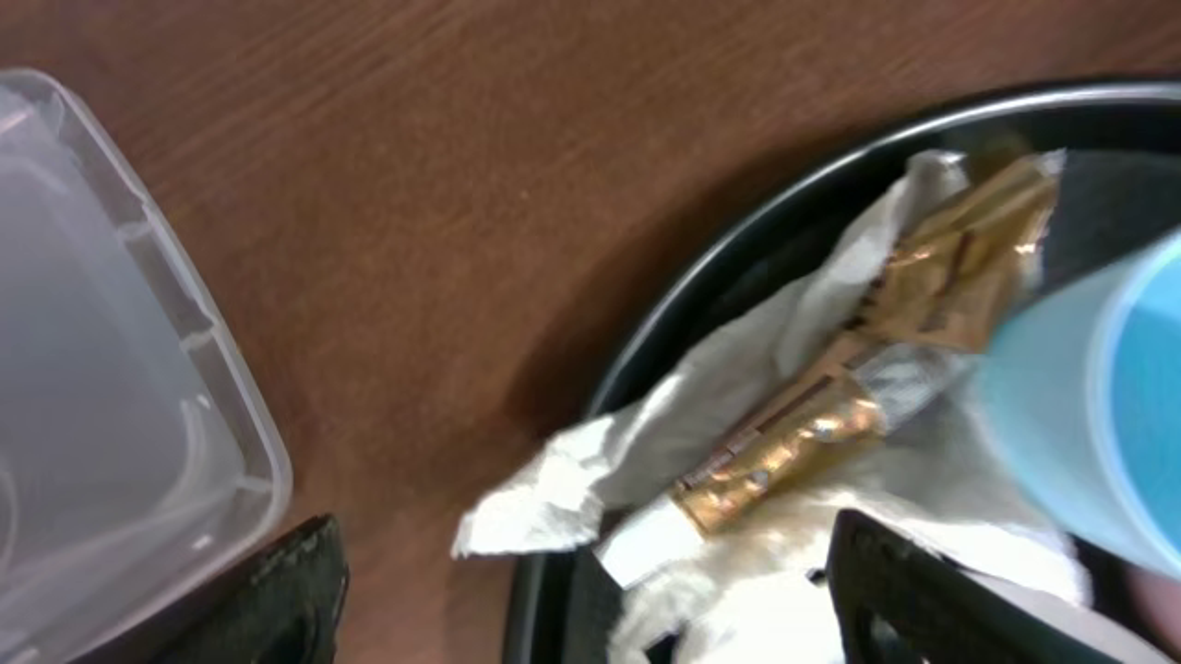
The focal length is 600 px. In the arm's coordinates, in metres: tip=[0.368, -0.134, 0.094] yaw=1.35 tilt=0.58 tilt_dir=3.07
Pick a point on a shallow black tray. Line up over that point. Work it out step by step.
Shallow black tray: at (1084, 113)
Spot straight below the gripper: (614, 484)
Gap right in the picture: about 0.143 m
Gap up in the picture: about 0.113 m
Picture right, in the arm's axes = (cos(yaw), sin(yaw)) = (cos(1.35), sin(1.35)) = (0.219, 0.976)
Picture up, in the arm's axes = (-sin(yaw), cos(yaw)) = (-0.976, 0.219)
Move = gap right * picture right + gap up * picture up = 0.143 * (0.219, 0.976) + 0.113 * (-0.976, 0.219) = (-0.079, 0.164) m
Goal = tip + move = (0.368, -0.134) + (-0.079, 0.164) = (0.289, 0.030) m
Length of the move = sqrt((-0.079)^2 + 0.164^2) = 0.182 m
Already lined up (within 0.02 m)? 0.182 >= 0.02, so no
